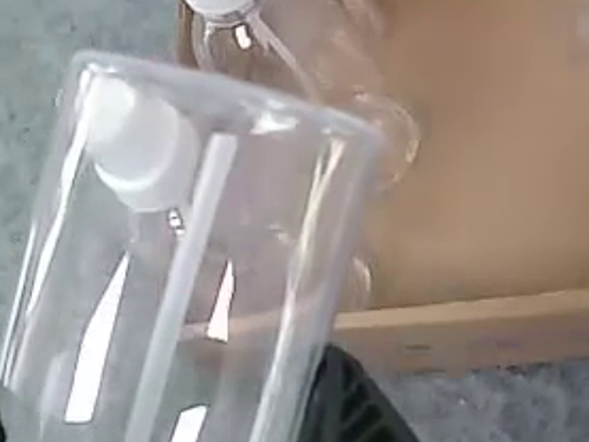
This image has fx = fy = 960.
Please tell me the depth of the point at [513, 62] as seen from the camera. approximately 0.33m
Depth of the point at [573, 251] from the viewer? approximately 0.30m
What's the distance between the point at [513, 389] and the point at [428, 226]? approximately 0.06m
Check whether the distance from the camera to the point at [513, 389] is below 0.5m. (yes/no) yes
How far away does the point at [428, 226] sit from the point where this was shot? approximately 0.32m
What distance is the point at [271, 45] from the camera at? approximately 0.27m
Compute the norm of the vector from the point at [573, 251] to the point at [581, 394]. approximately 0.04m
